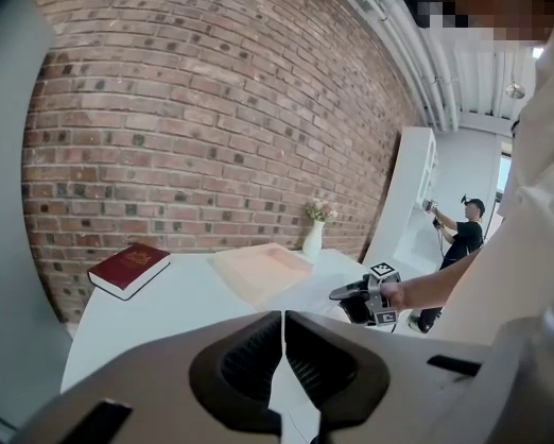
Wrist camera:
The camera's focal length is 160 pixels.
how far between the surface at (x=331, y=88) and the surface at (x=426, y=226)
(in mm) 2232 mm
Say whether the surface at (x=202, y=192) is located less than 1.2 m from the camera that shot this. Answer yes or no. Yes
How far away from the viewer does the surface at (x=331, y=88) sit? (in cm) 77.4 cm
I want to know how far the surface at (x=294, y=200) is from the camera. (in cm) 88.2 cm
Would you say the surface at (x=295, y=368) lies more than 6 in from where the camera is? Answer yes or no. No
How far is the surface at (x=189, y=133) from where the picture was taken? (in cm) 53.0 cm
